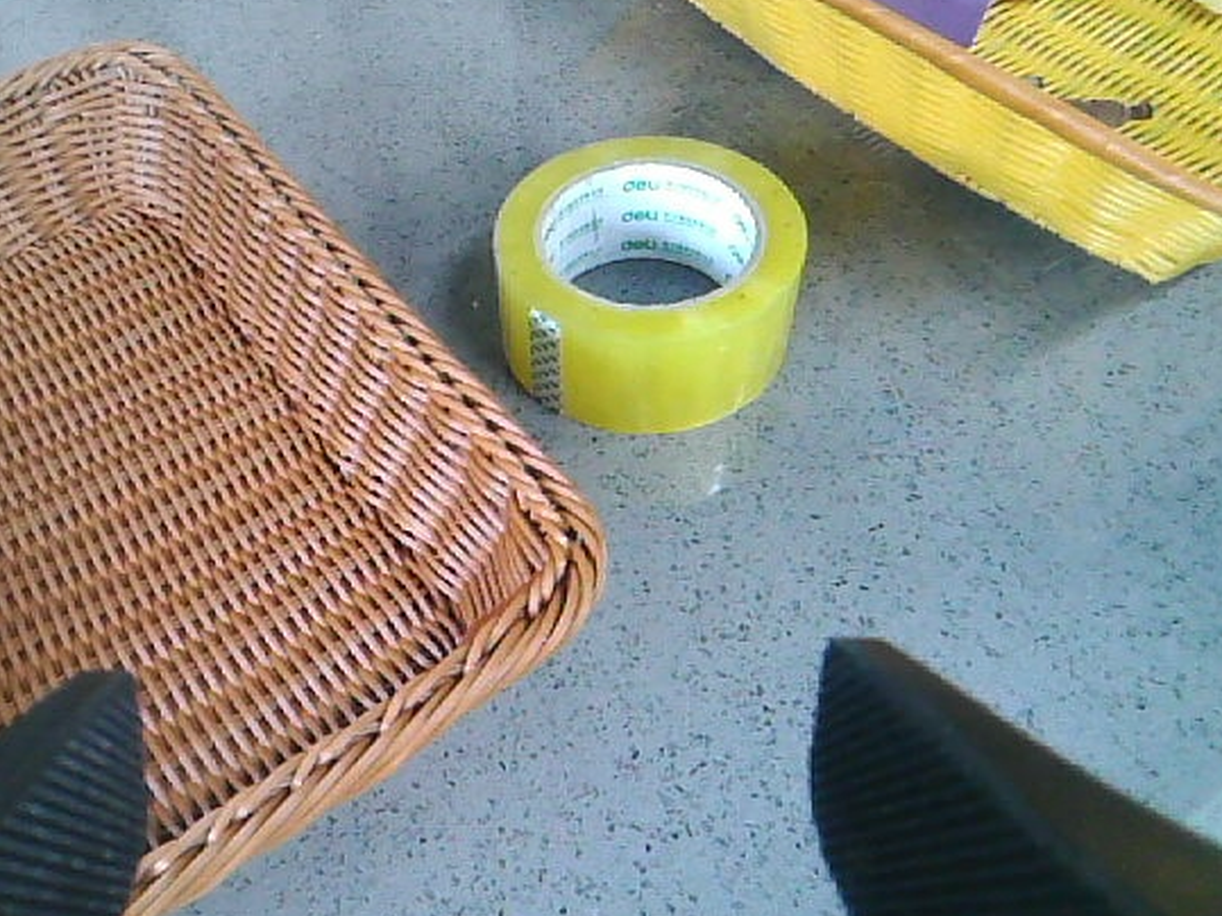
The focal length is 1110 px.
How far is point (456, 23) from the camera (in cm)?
57.2
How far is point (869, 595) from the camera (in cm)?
35.1
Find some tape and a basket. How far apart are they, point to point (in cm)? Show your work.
Tape: pixel (674, 198), depth ≈ 43.2 cm
Basket: pixel (114, 418), depth ≈ 40.4 cm
Gap in the image plane ≈ 22.4 cm
Depth gap = 43.2 - 40.4 = 2.8 cm
Straight-line distance = √(gap in the image plane² + depth gap²) = √(22.4² + 2.8²) = 22.6 cm
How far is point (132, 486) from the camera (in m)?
0.39
